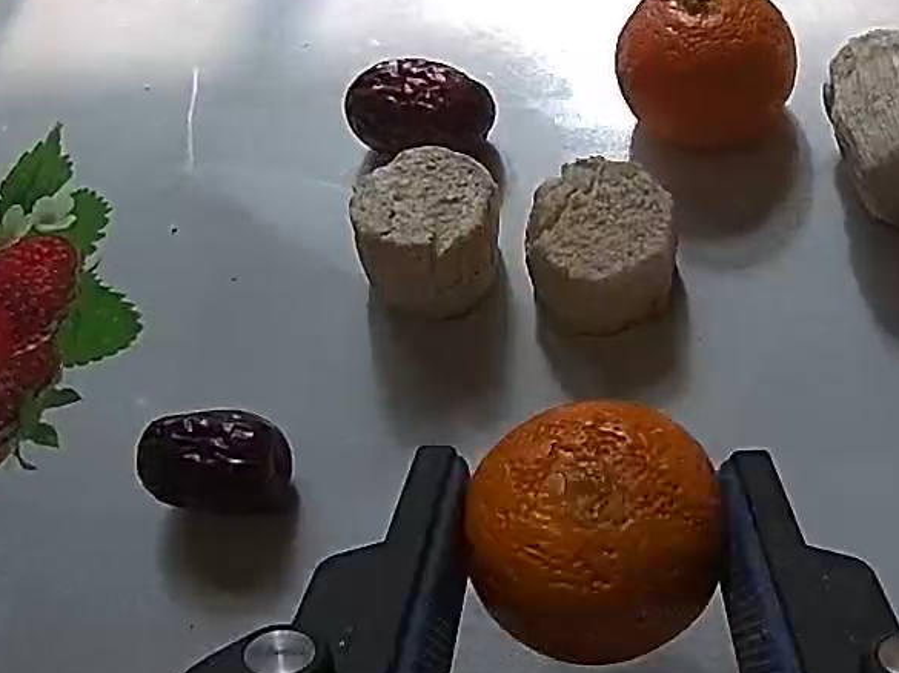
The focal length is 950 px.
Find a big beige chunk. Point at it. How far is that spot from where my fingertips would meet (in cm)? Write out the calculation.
Where the fingertips would meet: at (590, 488), depth ≈ 12.9 cm
Big beige chunk: at (601, 225), depth ≈ 16.1 cm
Ahead = object depth - fingertip depth = 16.1 - 12.9 = 3.2 cm
Right of the fingertips ≈ 0.2 cm
Down from the fingertips ≈ -3.7 cm
Total distance = sqrt(ahead^2 + right^2 + down^2) = sqrt(3.2^2 + 0.2^2 + (-3.7)^2) = 4.9 cm
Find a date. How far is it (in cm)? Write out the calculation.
Position in the image: (414, 100)
Edge pixels: (344, 109), (493, 100)
Size in the image = sqrt((493 - 344)^2 + (109 - 100)^2) = 149 px
True size ≈ 3.1 cm
Depth = focal length * true size / size in the image = 950 * 3.1 / 149 = 19.8 cm
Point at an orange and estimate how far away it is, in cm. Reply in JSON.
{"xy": [593, 529], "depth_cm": 10.4}
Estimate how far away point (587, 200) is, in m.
0.164
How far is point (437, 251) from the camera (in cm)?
15.9
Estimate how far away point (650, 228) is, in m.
0.160
